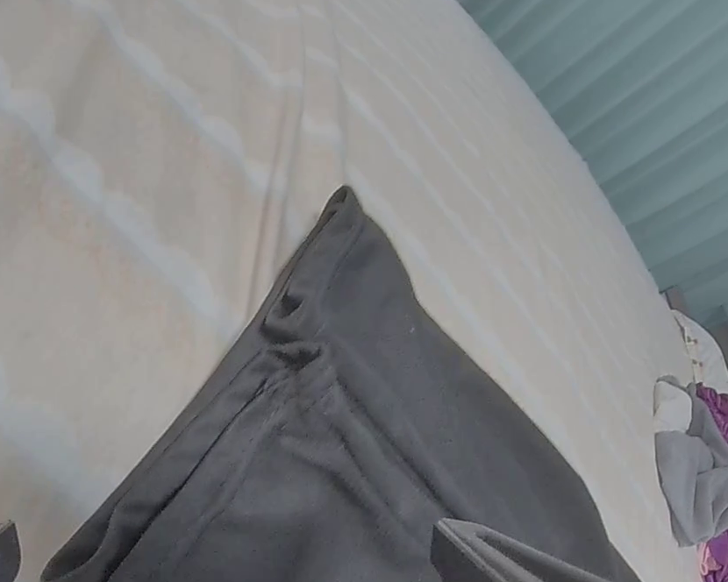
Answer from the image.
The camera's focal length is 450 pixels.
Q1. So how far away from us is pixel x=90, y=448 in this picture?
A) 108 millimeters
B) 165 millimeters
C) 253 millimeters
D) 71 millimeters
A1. A

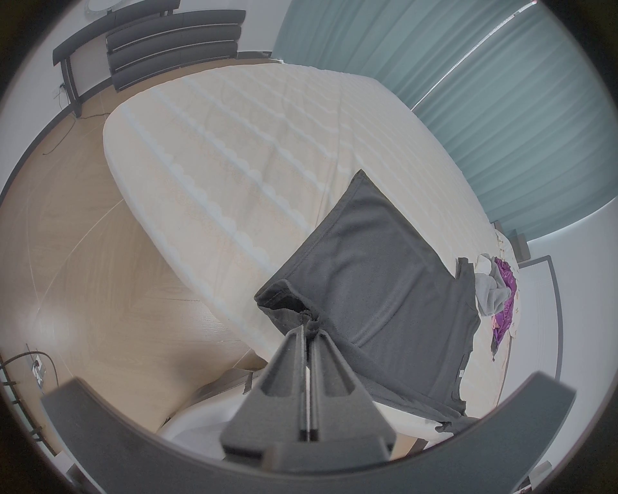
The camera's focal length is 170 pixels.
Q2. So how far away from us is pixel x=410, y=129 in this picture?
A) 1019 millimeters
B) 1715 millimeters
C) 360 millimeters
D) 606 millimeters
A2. D

